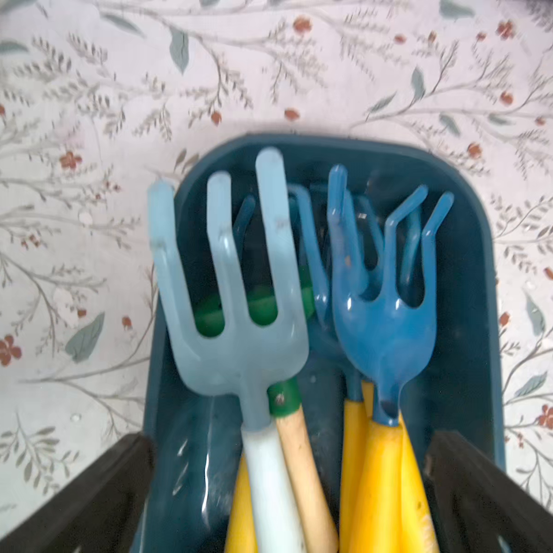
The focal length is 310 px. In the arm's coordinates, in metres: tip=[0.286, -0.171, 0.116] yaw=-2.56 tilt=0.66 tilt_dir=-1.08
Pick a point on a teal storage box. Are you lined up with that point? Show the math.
Teal storage box: at (473, 287)
Going straight down, the gripper lands at: (292, 405)
Gap right in the picture ≈ 0.095 m
Gap up in the picture ≈ 0.055 m
Picture right, in the arm's axes = (cos(yaw), sin(yaw)) = (cos(-2.56), sin(-2.56)) = (-0.836, -0.549)
Picture up, in the arm's axes = (-sin(yaw), cos(yaw)) = (0.549, -0.836)
Move = gap right × picture right + gap up × picture up = 0.095 × (-0.836, -0.549) + 0.055 × (0.549, -0.836) = (-0.049, -0.098) m
Goal = tip + move = (0.286, -0.171) + (-0.049, -0.098) = (0.237, -0.269) m
Length of the move = √((-0.049)² + (-0.098)²) = 0.110 m
Lined up (within 0.02 m)? 0.110 ≥ 0.02, so no
